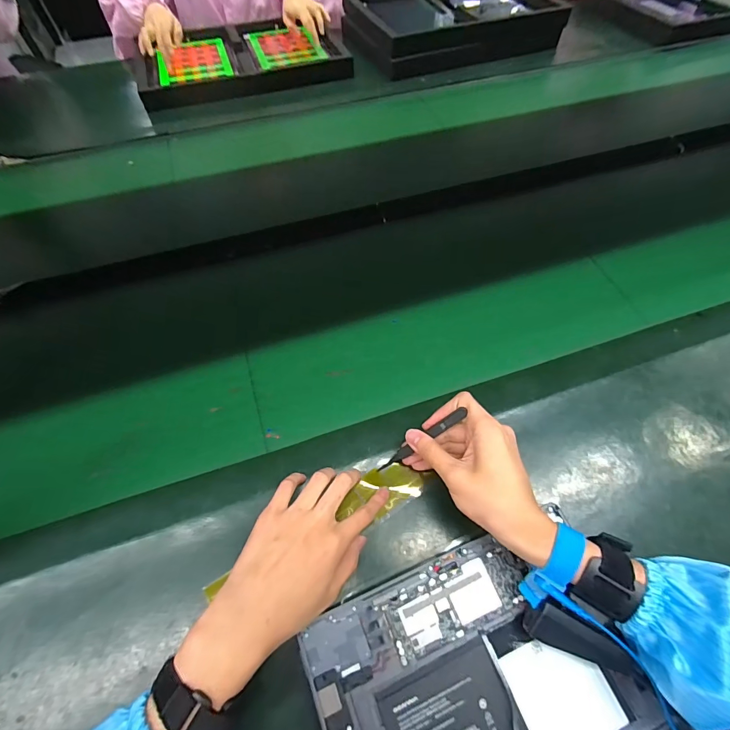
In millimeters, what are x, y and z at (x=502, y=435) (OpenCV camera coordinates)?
(114, 59, 312)

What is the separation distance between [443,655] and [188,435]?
1.089 feet

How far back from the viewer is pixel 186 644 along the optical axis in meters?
0.26

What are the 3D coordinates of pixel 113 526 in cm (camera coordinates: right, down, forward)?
(-24.7, 15.8, 36.9)

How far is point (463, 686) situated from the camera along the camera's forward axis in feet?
0.97

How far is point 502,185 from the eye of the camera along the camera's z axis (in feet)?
2.18

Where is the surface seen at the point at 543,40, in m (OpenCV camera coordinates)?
(0.408, -0.743, 0.868)

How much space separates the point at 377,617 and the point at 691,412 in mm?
407

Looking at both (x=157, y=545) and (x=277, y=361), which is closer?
(x=157, y=545)

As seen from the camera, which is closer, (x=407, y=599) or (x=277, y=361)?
(x=407, y=599)

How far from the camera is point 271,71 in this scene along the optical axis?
0.77 m

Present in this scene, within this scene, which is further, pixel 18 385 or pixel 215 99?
pixel 215 99

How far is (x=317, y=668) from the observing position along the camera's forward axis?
29.5 centimetres

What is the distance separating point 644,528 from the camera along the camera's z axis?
0.37 metres

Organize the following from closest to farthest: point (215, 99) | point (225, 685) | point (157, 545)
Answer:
point (225, 685) < point (157, 545) < point (215, 99)

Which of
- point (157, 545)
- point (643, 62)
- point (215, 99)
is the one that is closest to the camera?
point (157, 545)

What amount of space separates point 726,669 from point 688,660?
1.9 cm

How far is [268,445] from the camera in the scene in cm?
41.3

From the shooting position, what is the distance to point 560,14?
846 mm

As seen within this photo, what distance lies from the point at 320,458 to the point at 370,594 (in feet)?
0.45

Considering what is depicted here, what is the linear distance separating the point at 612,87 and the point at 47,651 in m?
1.58

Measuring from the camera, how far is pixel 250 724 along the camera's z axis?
0.958 feet

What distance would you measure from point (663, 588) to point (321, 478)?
263 mm
